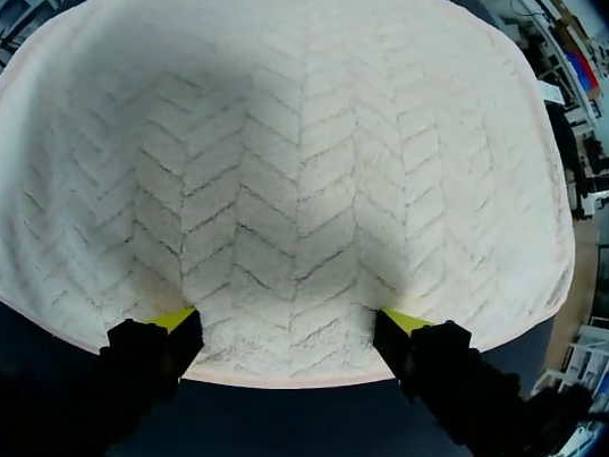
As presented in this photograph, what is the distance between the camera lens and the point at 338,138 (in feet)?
0.349

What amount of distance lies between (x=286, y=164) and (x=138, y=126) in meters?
0.083

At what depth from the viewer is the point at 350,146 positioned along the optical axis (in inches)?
4.20

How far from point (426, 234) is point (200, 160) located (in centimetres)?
11.4

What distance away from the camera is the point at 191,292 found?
9.5cm

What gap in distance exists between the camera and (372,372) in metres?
0.102

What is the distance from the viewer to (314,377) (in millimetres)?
98

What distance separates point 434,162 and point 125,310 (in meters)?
0.178

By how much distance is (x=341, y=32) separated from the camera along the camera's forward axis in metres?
0.112

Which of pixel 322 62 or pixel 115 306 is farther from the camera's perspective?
pixel 322 62

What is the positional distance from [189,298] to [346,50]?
0.157 meters

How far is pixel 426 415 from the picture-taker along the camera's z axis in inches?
4.31

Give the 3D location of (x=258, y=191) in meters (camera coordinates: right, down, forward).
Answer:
(-0.020, -0.016, 0.101)

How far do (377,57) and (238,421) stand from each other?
0.225 metres

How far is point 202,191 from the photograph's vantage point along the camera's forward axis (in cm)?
9.8

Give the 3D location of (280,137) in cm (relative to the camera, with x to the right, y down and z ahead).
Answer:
(-1.1, -4.1, 10.3)

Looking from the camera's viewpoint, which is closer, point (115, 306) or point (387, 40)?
point (115, 306)

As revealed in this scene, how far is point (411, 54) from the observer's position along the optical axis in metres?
0.117

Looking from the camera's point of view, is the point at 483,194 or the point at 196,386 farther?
the point at 483,194

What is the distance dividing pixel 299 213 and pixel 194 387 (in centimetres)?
10.5

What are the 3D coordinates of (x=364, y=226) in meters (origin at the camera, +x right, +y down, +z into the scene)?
(0.027, -0.001, 0.105)
